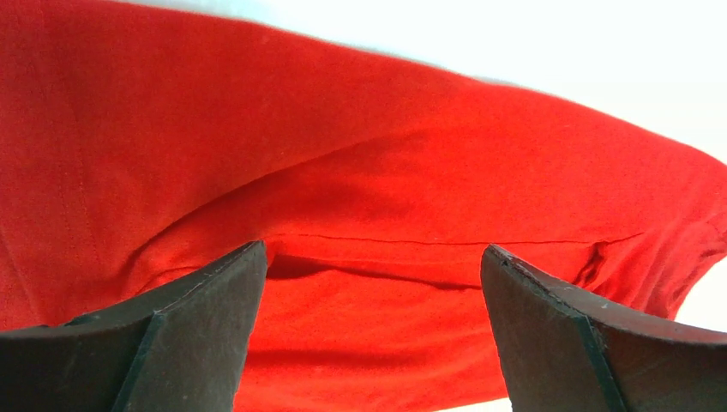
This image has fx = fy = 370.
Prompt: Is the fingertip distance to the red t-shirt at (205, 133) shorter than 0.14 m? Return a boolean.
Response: True

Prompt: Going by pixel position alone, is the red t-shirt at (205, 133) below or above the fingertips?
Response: Above

